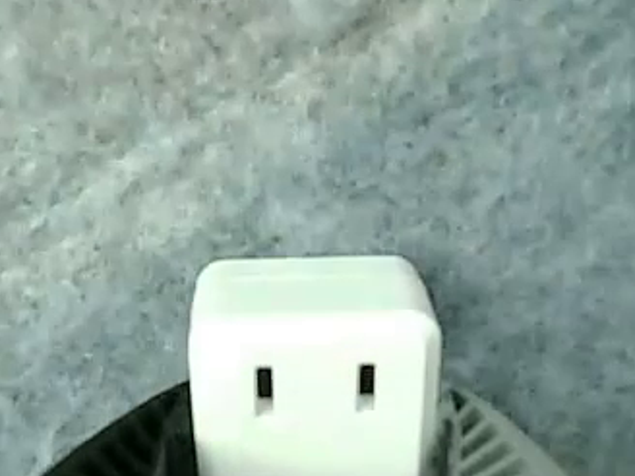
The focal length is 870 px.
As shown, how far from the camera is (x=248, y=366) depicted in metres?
0.11

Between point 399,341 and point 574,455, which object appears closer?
point 399,341

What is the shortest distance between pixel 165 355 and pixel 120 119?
36mm

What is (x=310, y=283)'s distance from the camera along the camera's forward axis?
0.11 meters

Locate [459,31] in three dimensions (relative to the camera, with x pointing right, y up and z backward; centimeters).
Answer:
(1.8, 2.6, -11.3)

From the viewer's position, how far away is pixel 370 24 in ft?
0.37

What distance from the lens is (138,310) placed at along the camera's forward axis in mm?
126

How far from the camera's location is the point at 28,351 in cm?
12.8

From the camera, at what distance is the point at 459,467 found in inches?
4.24

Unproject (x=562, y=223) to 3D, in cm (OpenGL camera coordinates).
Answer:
(3.3, 0.2, -12.2)

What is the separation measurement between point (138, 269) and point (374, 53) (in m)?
0.04

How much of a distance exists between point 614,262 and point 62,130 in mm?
78

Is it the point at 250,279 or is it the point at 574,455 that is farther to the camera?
the point at 574,455

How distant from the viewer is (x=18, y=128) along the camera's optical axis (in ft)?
0.38

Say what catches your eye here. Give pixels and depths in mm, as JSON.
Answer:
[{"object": "white outlet socket block", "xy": [314, 331], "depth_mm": 104}]

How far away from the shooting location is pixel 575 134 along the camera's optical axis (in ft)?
0.39
